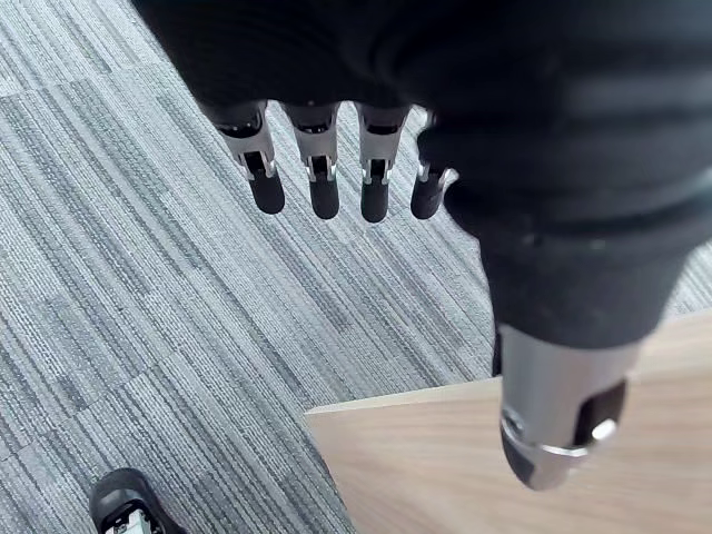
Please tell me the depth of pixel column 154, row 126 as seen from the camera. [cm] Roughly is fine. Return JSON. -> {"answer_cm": 57}
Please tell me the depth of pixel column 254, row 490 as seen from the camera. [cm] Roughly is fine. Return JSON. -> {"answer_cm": 44}
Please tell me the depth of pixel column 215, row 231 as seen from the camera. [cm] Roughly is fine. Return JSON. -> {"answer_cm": 54}
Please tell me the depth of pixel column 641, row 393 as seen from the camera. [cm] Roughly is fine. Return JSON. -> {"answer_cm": 10}
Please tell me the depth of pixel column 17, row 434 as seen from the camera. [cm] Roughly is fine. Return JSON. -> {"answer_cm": 37}
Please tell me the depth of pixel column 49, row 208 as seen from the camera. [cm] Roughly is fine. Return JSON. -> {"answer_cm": 46}
